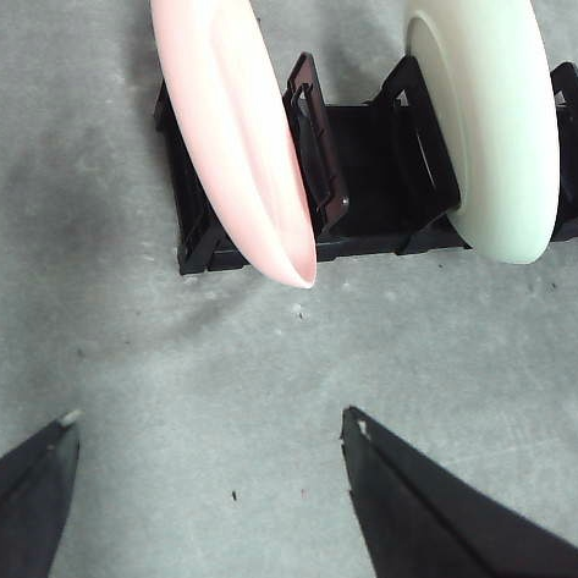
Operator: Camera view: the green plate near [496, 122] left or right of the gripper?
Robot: right
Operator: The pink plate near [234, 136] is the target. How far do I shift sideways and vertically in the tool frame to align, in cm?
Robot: 0.7 to the right / 5.3 up
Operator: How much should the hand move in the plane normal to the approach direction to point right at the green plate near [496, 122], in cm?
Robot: 13.4 to the right / 5.4 up
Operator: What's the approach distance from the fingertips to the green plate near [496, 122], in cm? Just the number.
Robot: 17.1
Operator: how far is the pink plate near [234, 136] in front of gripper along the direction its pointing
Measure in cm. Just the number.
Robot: 12.2
